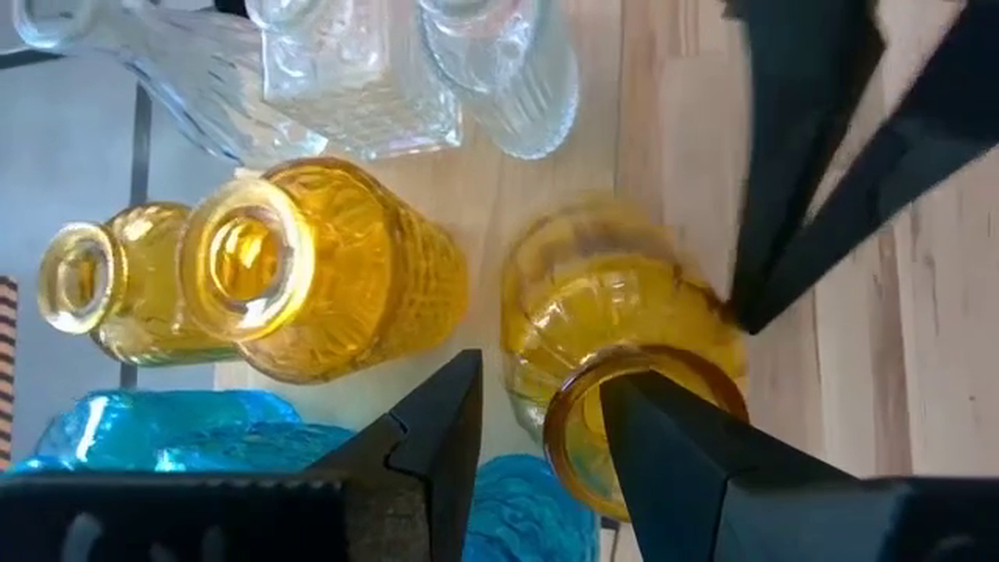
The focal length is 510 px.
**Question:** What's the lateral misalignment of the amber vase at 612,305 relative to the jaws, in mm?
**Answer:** I need to move sideways to line up with the amber vase at 612,305, and the move is 13 mm to the right.

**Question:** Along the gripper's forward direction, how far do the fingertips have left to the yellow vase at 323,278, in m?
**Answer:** Projected onto the approach axis, the distance from the fingertips to the yellow vase at 323,278 comes to 0.032 m.

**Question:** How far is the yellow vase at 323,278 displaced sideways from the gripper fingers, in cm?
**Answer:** To be in line with the yellow vase at 323,278, the fingertips should slide 5.8 cm to the left.

